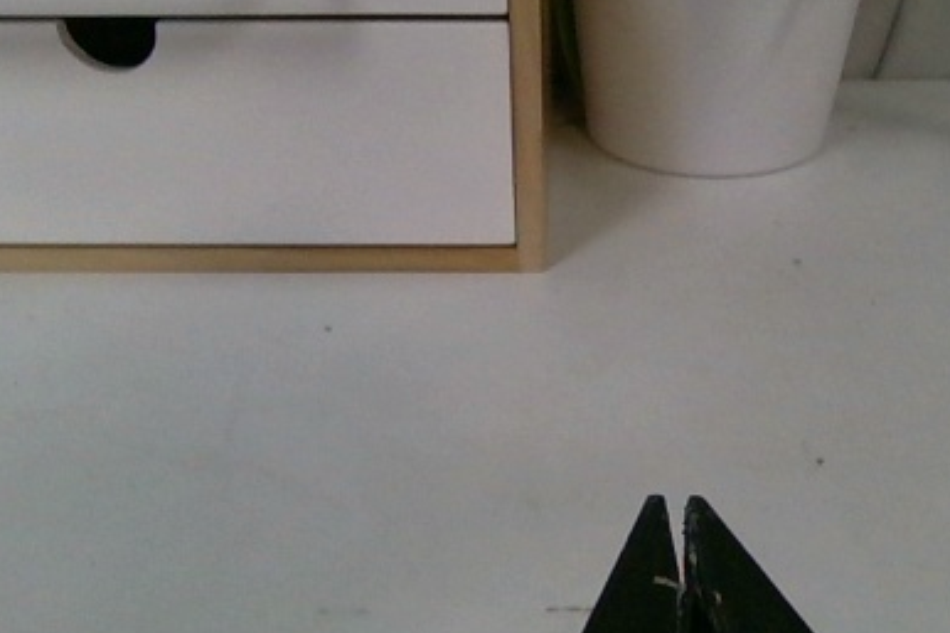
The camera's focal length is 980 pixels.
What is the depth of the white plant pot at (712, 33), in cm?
51.9
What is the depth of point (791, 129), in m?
0.535
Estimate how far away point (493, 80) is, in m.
0.397
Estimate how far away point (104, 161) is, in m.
0.420
